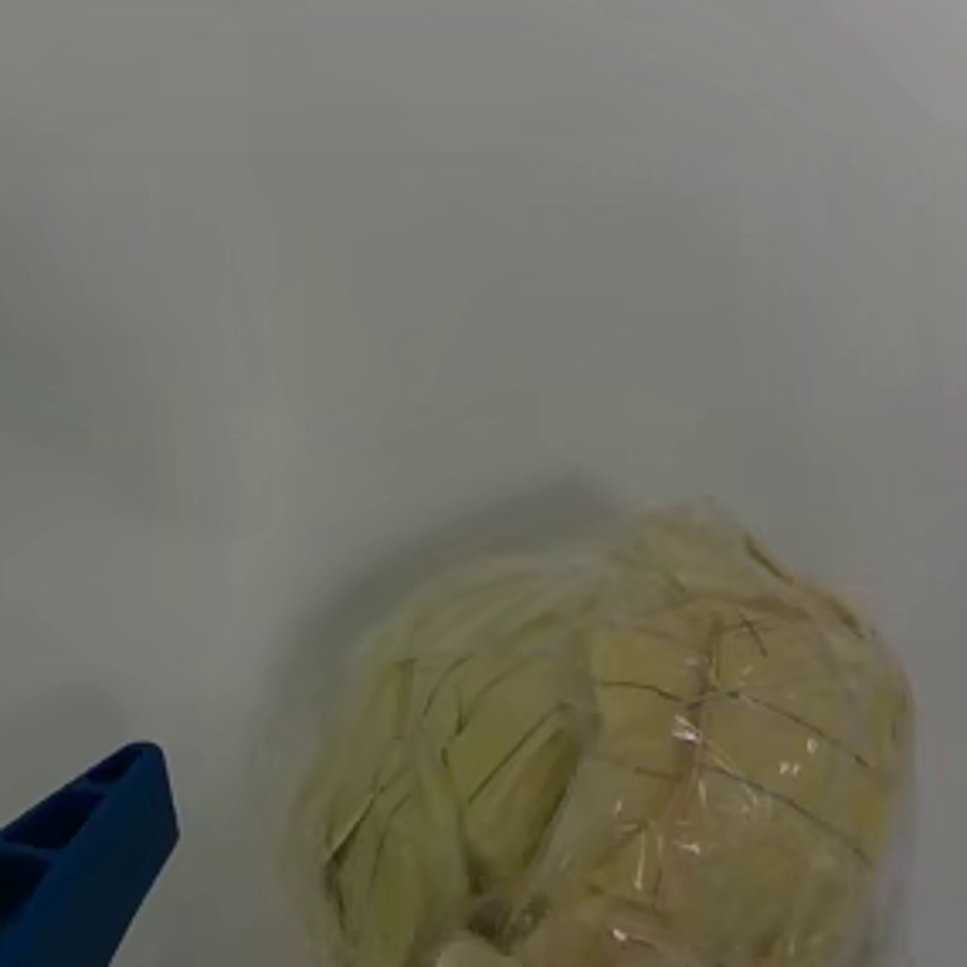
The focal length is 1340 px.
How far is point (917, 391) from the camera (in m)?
0.199
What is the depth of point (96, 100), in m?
0.178
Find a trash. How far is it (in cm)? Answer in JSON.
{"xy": [605, 836], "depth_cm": 12.0}
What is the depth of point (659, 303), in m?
0.192
